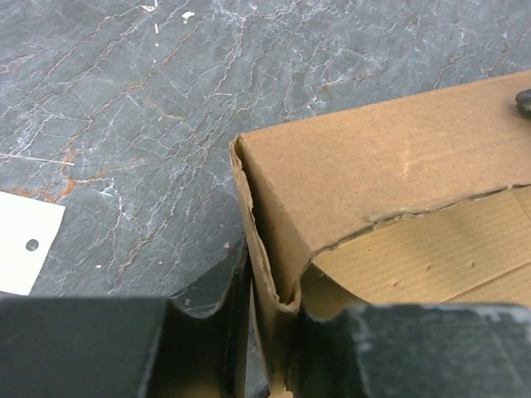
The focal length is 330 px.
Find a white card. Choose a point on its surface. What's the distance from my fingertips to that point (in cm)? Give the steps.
Where the fingertips would meet: pixel (265, 242), depth ~ 14.9 cm
White card: pixel (30, 221), depth ~ 15.9 cm
Ahead = object depth - fingertip depth = 15.9 - 14.9 = 1.0 cm
Right of the fingertips ~ -11.7 cm
Down from the fingertips ~ -0.9 cm
Straight-line distance = sqrt(ahead**2 + right**2 + down**2) = sqrt(1.0**2 + (-11.7)**2 + (-0.9)**2) = 11.8 cm
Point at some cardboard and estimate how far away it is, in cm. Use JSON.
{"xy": [395, 201], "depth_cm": 7.9}
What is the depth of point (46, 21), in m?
0.20
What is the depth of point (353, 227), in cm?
7.5
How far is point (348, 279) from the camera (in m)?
0.17
